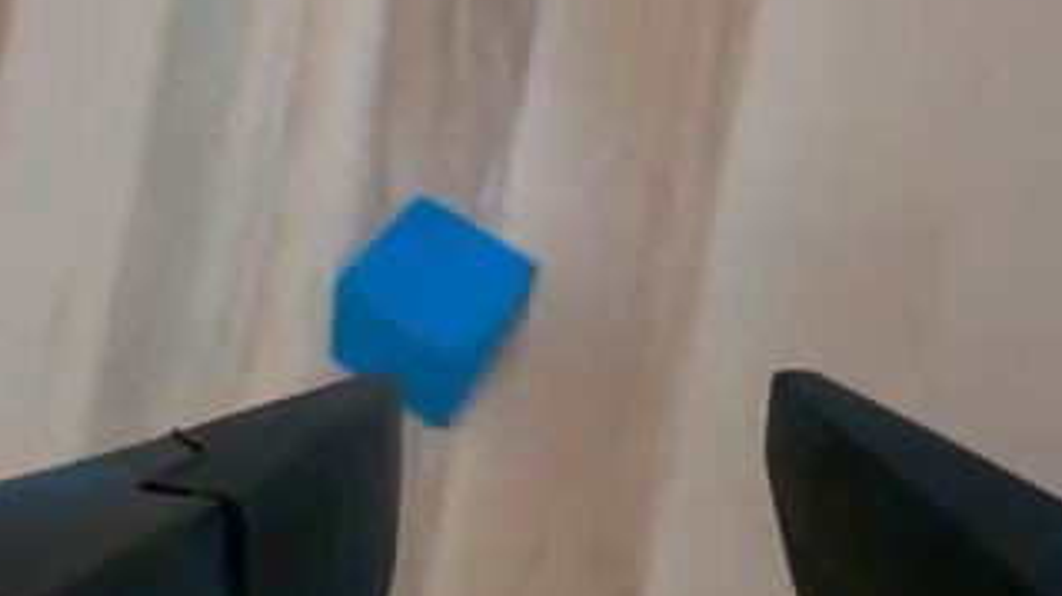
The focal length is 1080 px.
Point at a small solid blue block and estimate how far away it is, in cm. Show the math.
Pixel: (434, 288)
Edge pixels: (357, 258), (494, 352)
Size in the image = sqrt((494 - 357)^2 + (352 - 258)^2) = 166 px
Real size ≈ 3.4 cm
Depth = focal length * real size / size in the image = 1080 * 3.4 / 166 = 22.1 cm
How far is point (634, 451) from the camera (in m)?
0.22
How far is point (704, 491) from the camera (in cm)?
21.2
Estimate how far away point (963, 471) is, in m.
0.08
